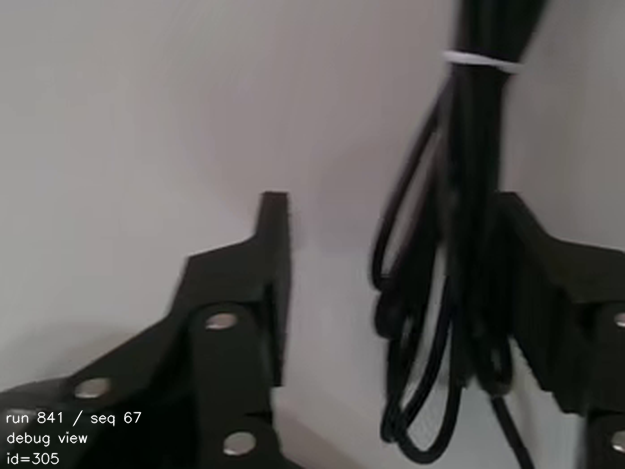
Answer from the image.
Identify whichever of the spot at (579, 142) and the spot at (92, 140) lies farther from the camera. the spot at (92, 140)
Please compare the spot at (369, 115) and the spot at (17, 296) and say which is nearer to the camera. the spot at (369, 115)
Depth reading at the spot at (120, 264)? 18.0 cm
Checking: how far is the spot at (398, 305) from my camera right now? 16.3 cm
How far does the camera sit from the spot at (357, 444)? 17.6 cm
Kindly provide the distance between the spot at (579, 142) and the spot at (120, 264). 10.3 cm
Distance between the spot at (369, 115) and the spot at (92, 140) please 6.3 cm
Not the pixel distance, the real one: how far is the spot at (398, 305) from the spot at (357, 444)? 3.6 cm
